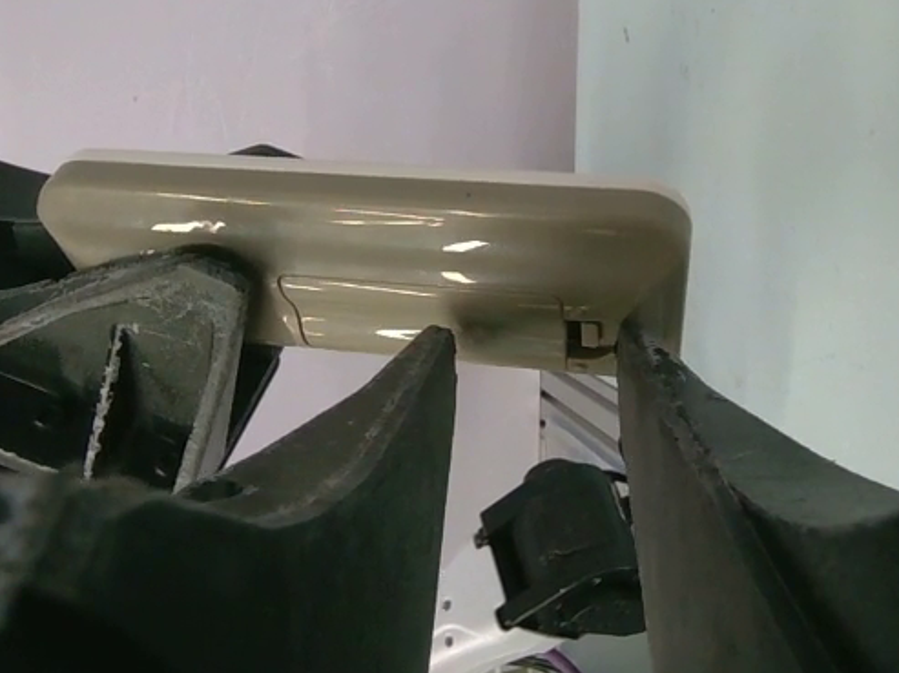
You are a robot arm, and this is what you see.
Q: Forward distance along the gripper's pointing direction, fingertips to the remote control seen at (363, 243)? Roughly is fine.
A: 1 cm.
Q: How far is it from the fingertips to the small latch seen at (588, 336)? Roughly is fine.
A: 1 cm.
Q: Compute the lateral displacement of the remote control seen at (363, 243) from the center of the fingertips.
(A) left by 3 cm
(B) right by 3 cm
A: A
